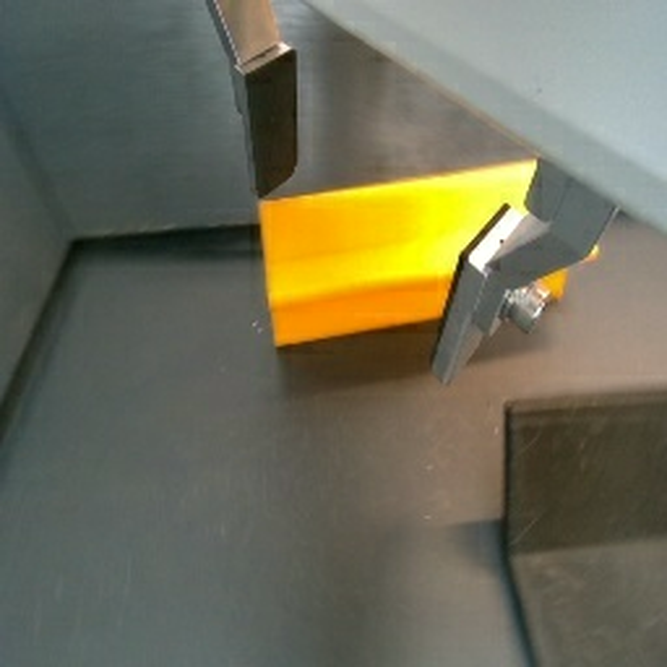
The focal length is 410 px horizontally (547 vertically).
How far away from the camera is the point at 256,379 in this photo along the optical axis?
19.3 centimetres

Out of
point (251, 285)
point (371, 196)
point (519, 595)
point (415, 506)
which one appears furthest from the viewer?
point (251, 285)

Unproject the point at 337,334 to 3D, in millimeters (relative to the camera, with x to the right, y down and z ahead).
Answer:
(6, -1, 205)

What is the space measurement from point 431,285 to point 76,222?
0.201 meters

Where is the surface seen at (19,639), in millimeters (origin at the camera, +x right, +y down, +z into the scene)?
(-104, 77, 138)

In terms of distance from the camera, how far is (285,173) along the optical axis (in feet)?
0.560

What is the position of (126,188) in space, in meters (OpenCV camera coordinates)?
(-0.115, -0.064, 0.234)

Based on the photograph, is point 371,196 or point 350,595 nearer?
point 350,595

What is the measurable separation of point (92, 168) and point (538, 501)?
0.836 ft

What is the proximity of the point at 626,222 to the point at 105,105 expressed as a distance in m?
0.315

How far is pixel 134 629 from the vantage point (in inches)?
5.47

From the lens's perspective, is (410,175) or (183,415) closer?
(183,415)

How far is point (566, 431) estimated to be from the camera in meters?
0.139

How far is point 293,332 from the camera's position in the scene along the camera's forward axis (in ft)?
0.626

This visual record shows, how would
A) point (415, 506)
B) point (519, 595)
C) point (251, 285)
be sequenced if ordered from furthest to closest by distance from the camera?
1. point (251, 285)
2. point (415, 506)
3. point (519, 595)

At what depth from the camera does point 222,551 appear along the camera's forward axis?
15.2cm

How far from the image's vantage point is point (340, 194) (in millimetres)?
181

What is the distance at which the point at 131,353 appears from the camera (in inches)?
7.94

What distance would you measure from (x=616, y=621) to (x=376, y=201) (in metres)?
0.144

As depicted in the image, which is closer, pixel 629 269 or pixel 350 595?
pixel 350 595

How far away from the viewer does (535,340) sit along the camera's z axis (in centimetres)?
20.2

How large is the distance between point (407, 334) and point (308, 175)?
9.2 centimetres

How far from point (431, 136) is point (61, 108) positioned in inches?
8.35
